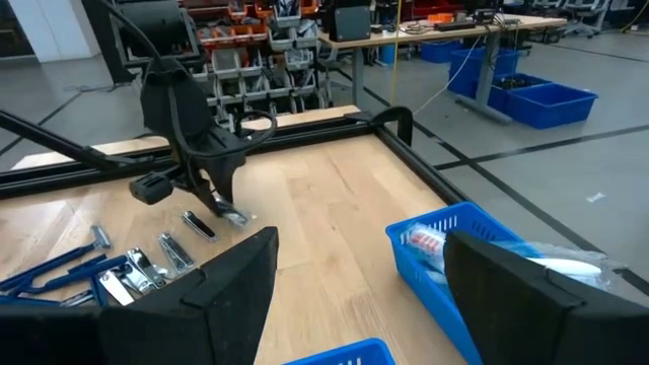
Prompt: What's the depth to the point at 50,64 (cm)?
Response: 490.2 cm.

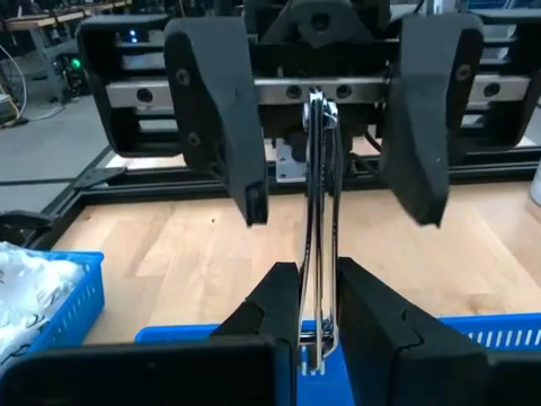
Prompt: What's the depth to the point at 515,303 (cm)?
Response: 32.3 cm.

